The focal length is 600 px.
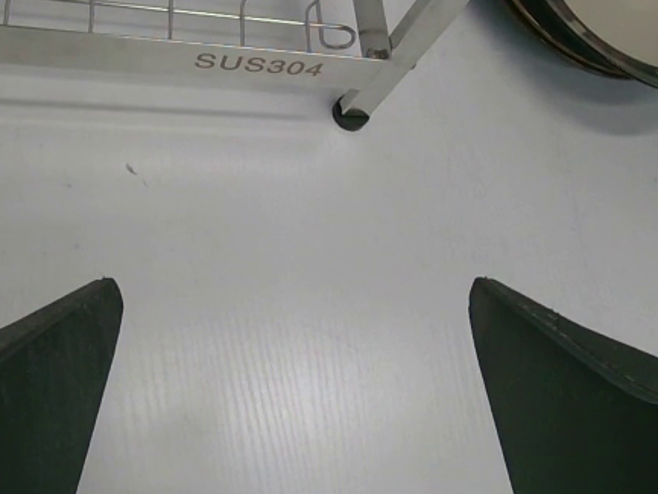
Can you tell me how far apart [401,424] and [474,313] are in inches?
7.89

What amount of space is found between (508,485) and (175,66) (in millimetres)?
291

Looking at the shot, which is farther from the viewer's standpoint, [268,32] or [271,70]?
[268,32]

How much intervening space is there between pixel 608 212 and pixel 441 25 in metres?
0.218

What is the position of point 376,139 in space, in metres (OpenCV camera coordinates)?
(0.029, -0.068, 0.375)

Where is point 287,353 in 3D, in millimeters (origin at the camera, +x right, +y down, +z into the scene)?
(-22, 57, 321)

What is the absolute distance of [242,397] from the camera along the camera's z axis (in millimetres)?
306

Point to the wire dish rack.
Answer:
(268,66)

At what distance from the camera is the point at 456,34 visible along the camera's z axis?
0.422 m

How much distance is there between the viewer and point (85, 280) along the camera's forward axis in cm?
29.3

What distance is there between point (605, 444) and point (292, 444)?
24.2 cm

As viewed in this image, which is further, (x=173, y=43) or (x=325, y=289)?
(x=325, y=289)

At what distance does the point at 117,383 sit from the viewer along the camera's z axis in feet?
0.940

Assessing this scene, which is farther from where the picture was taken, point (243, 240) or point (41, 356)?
point (243, 240)

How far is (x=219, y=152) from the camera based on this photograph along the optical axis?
0.335 m

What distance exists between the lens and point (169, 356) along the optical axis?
11.74 inches

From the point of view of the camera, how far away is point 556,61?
1.475 feet

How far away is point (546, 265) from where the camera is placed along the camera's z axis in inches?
15.62
